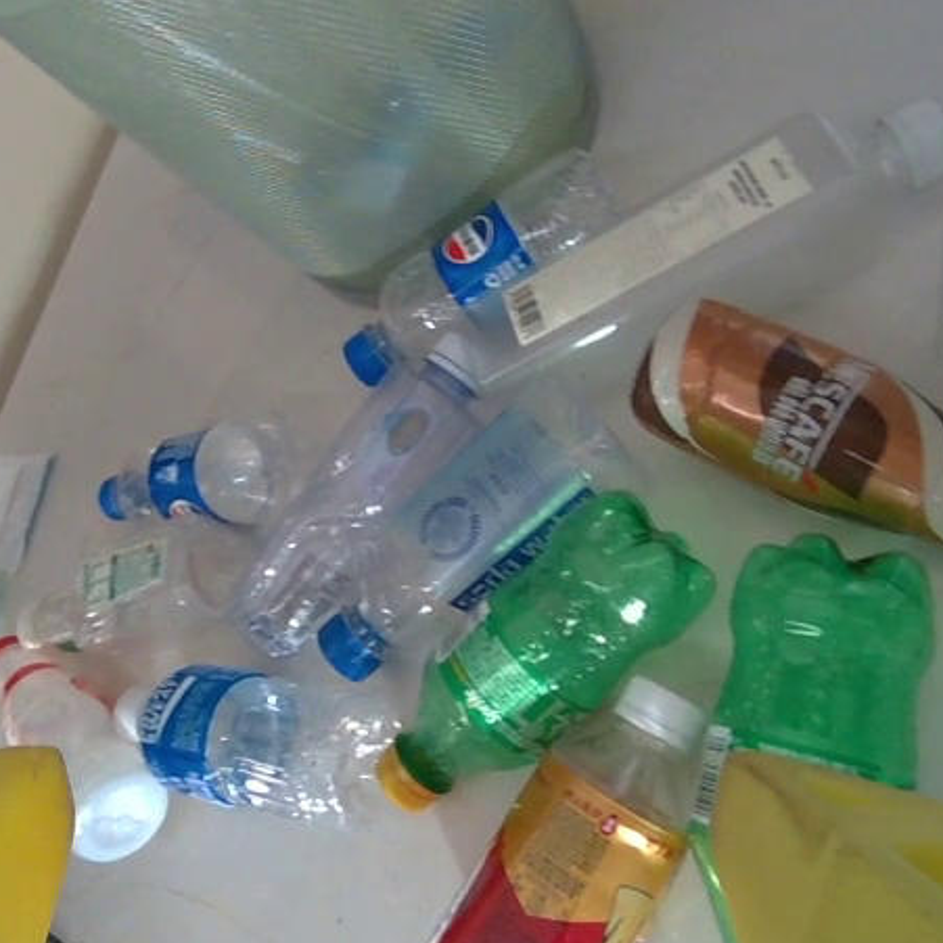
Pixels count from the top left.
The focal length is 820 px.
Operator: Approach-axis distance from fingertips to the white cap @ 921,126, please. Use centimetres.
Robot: 27.6cm
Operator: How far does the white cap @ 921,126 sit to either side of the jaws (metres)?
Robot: 0.203m right
